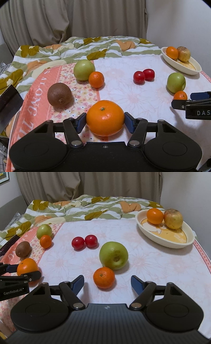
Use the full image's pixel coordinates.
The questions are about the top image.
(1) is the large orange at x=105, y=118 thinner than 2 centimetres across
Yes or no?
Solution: no
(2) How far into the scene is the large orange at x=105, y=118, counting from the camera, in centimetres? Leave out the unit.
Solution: 12.2
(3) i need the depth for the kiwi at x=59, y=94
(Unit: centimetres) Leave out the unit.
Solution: 17.1
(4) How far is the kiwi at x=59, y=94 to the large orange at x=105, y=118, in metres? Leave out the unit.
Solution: 0.102
